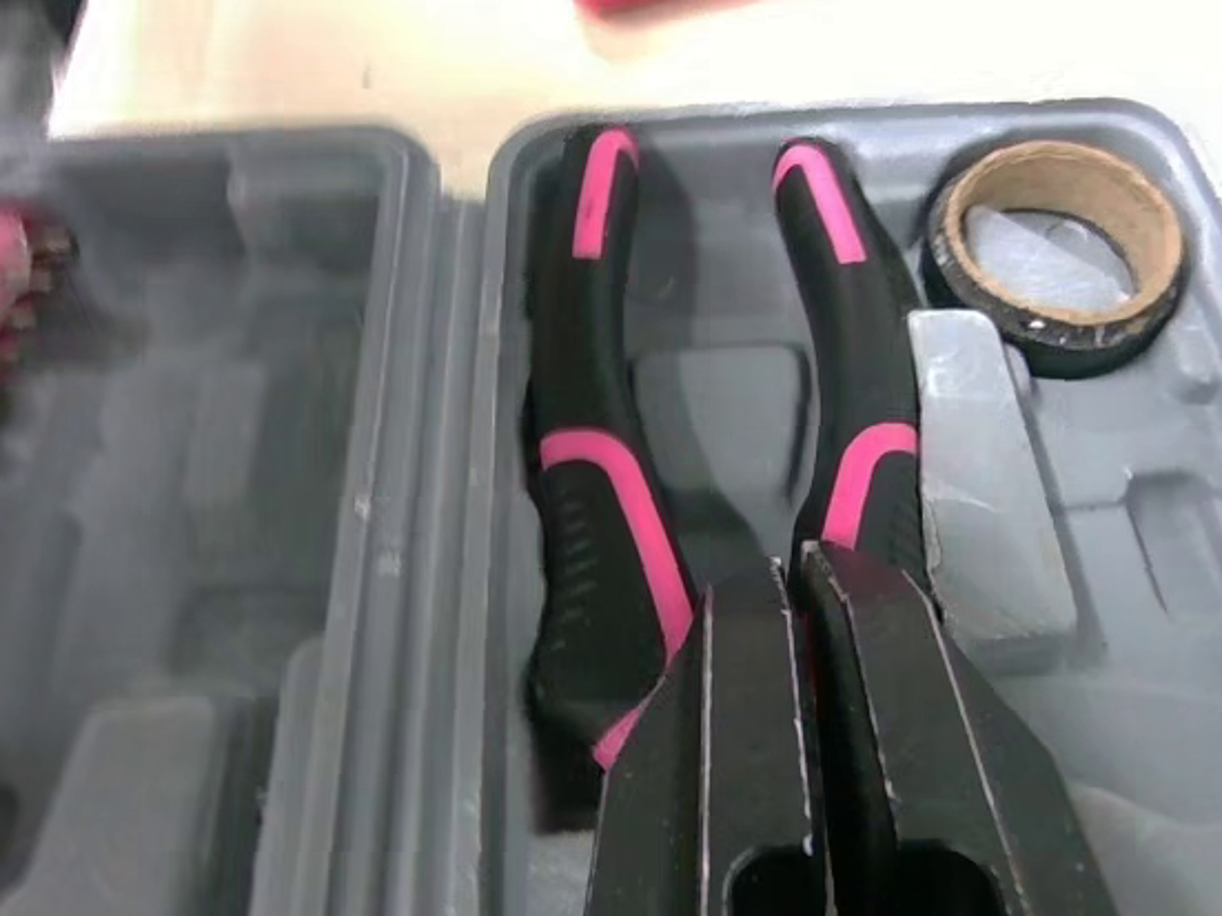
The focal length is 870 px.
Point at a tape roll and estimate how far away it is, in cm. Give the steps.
Pixel: (1081, 182)
Endpoints: (958, 177), (1160, 325)
Apparent size = sqrt((1160 - 958)^2 + (325 - 177)^2) = 250 px
Physical size ≈ 3.9 cm
Depth = focal length * physical size / apparent size = 870 * 3.9 / 250 = 13.6 cm
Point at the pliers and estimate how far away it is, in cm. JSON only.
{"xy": [688, 688], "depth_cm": 7.1}
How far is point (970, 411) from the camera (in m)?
0.125
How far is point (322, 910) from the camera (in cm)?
8.9
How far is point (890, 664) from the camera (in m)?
0.068
